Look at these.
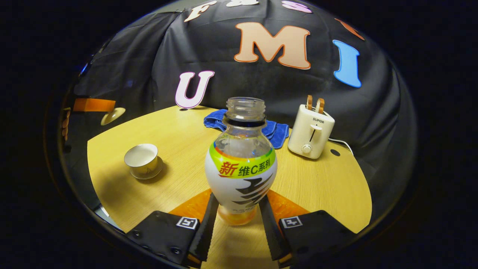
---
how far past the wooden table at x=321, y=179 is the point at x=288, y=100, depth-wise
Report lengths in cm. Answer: 26.3 cm more distance.
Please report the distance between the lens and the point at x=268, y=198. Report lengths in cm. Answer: That's 11.3 cm.
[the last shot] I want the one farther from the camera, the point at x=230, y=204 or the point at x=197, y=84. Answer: The point at x=197, y=84 is further away.
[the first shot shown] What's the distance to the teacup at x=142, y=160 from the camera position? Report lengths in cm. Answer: Close to 22.5 cm.
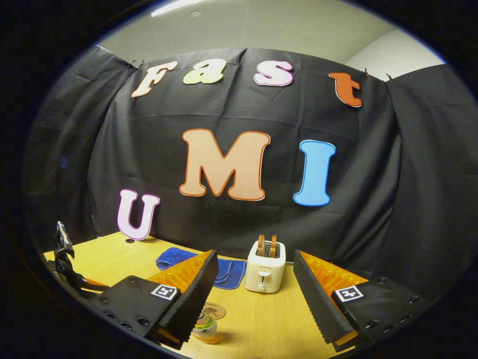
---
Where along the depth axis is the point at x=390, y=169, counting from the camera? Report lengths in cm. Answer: I'd estimate 53.5 cm.
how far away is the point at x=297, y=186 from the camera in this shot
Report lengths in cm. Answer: Close to 62.3 cm.
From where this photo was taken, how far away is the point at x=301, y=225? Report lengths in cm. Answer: 61.6 cm from the camera.
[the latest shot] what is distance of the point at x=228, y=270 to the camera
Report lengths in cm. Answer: 54.0 cm, roughly.
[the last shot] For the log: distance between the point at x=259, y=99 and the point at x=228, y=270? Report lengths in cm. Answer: I'd say 84.8 cm.
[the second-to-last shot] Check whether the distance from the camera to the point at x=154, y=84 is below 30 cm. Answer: no
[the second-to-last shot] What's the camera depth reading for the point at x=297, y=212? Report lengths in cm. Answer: Roughly 7.9 cm from the viewpoint.
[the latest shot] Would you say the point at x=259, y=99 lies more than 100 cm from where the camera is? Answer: no
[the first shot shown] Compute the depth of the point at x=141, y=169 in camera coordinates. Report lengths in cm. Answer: Approximately 19.1 cm.
